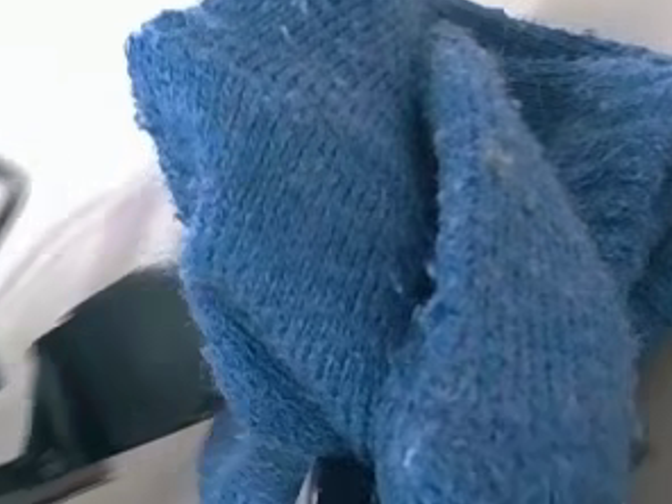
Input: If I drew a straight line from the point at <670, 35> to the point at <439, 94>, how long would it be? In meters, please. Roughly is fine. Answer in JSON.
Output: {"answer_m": 0.06}
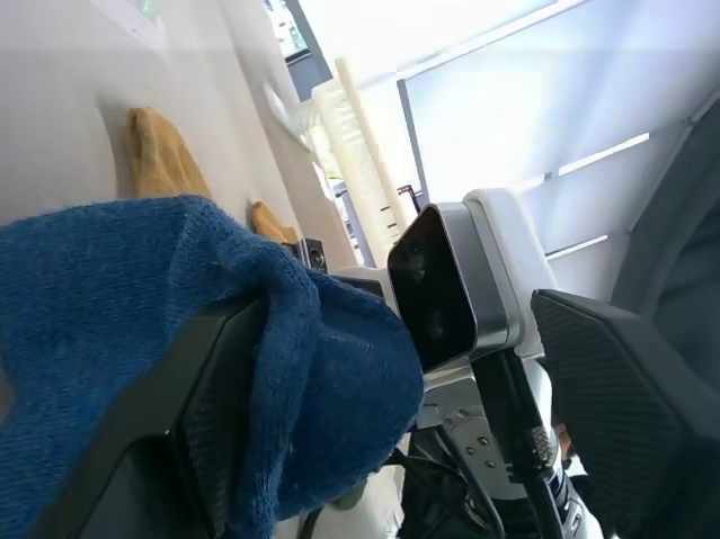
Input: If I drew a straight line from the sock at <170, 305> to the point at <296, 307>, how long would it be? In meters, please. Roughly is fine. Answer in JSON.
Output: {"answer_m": 0.03}
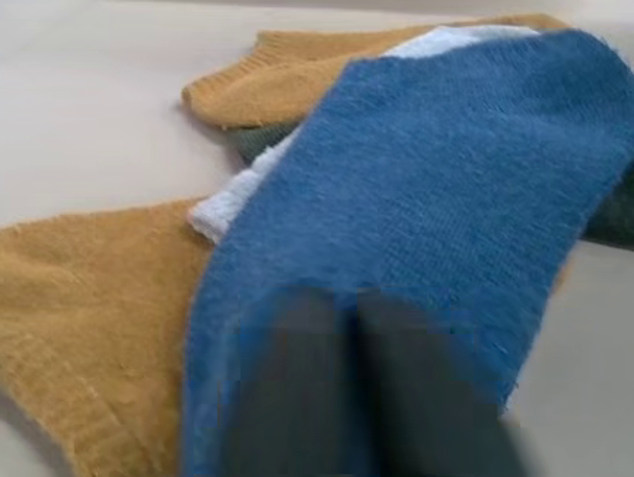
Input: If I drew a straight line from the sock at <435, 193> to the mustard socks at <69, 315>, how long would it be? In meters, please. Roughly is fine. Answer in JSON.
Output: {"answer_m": 0.09}
